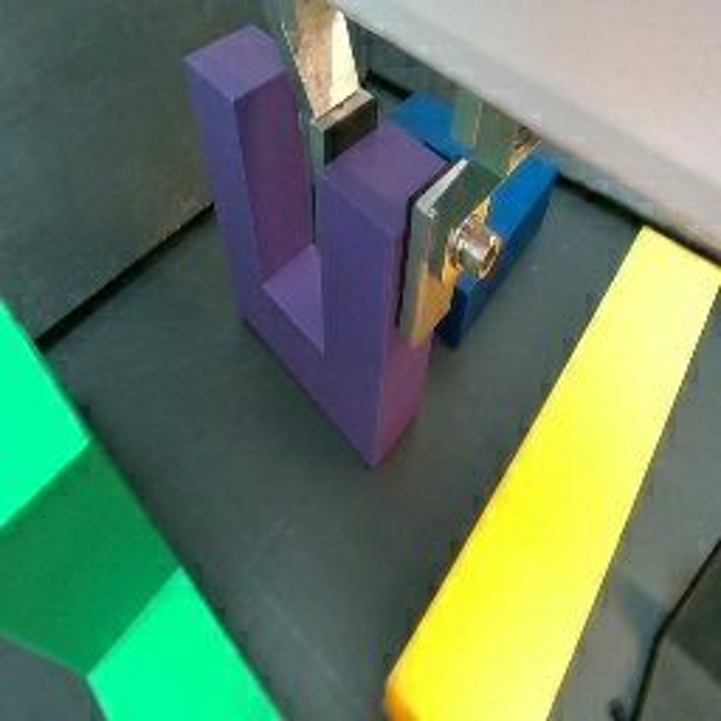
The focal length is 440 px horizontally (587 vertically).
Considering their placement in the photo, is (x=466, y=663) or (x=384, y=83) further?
(x=384, y=83)

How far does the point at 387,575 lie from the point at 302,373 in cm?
7.7

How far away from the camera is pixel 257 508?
18.5 centimetres

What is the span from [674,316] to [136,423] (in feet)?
0.788

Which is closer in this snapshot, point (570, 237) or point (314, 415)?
point (314, 415)

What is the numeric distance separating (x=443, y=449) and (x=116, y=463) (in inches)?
5.73

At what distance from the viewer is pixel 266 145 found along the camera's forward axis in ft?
0.553

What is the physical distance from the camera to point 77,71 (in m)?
0.227

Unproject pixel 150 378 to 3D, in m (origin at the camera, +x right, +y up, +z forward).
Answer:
(-0.099, -0.006, 0.216)

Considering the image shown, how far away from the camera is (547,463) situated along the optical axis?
6.04 inches

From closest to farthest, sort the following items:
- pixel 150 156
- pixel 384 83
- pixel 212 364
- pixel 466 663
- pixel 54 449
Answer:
1. pixel 54 449
2. pixel 466 663
3. pixel 212 364
4. pixel 150 156
5. pixel 384 83

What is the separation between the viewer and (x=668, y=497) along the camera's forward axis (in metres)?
0.186

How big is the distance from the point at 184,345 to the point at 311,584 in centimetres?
11.5

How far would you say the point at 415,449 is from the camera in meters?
0.198

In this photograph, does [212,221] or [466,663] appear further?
[212,221]

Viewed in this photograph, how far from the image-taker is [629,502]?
146mm

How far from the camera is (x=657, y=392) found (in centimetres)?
16.7

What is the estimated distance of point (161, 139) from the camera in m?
0.253

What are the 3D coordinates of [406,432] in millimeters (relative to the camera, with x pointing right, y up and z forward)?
(25, -23, 202)

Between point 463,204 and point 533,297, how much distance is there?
5.66 inches

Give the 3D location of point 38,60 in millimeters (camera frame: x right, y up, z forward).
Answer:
(-156, 113, 218)

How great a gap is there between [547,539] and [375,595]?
65 millimetres

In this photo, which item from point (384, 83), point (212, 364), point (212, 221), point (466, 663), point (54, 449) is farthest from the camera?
point (384, 83)
